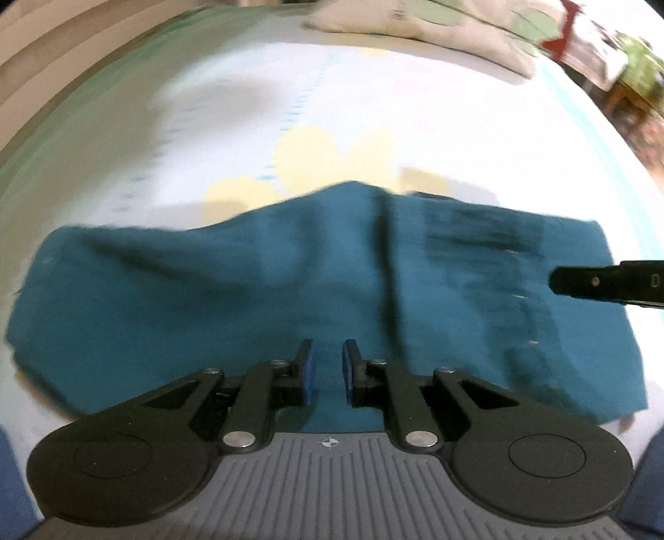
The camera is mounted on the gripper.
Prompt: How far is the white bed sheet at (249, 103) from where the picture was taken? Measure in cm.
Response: 37.3

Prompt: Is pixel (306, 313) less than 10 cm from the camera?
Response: Nope

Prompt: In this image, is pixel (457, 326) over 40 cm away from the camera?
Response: Nope

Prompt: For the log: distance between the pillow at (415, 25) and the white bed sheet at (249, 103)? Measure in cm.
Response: 46.3

